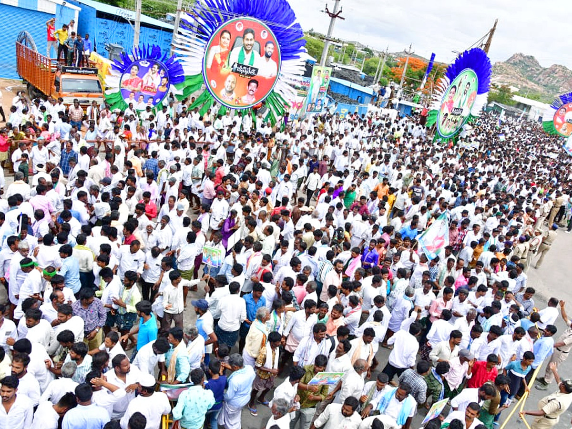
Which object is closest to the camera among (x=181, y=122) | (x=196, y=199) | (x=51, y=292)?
(x=51, y=292)

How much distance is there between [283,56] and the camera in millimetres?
11258

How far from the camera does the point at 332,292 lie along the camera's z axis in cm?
626

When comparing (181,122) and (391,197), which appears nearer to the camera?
(391,197)

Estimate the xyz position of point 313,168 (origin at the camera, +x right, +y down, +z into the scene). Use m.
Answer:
(0.85, -1.43, 13.90)

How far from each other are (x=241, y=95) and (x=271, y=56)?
1235mm

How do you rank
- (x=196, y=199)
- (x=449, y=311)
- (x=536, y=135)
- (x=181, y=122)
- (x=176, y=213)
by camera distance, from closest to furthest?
(x=449, y=311)
(x=176, y=213)
(x=196, y=199)
(x=181, y=122)
(x=536, y=135)

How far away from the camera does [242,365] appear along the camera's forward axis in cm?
441

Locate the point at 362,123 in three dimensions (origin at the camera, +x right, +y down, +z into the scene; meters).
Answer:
(3.72, -4.41, 21.52)

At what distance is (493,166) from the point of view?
18.9m

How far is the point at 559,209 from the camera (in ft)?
53.3

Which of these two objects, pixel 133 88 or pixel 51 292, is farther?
pixel 133 88

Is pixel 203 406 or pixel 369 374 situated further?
pixel 369 374

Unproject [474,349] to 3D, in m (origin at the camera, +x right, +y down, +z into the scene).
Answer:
(2.51, 1.80, 5.96)

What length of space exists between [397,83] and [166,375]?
192 feet

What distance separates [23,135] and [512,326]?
10.3 metres

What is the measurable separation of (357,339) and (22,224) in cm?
472

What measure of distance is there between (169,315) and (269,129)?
37.0ft

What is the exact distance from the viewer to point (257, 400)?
563 centimetres

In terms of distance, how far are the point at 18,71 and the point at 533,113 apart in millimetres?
78928

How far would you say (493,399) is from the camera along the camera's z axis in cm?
511

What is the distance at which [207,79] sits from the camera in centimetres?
1021

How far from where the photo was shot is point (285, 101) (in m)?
12.0
